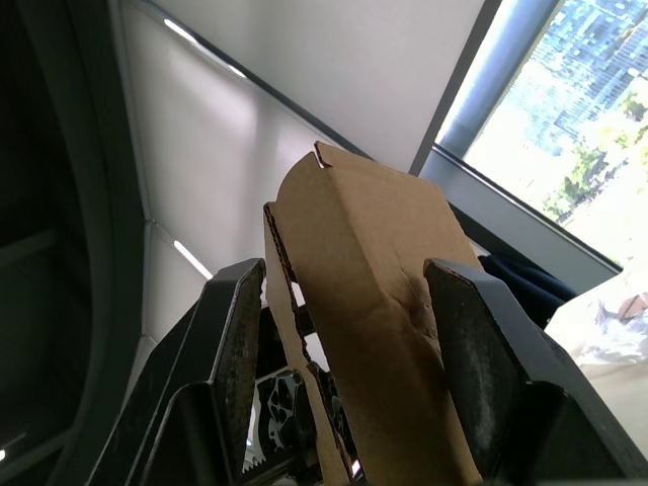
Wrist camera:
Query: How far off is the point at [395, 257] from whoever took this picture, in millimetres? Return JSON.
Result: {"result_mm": 101}
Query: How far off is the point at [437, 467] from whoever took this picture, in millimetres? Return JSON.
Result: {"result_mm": 76}
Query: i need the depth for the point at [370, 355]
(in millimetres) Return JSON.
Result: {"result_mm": 89}
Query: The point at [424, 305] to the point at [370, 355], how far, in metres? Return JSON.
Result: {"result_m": 0.019}
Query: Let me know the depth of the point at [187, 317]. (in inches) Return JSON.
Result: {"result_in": 2.8}
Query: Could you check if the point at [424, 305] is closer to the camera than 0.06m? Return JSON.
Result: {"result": false}
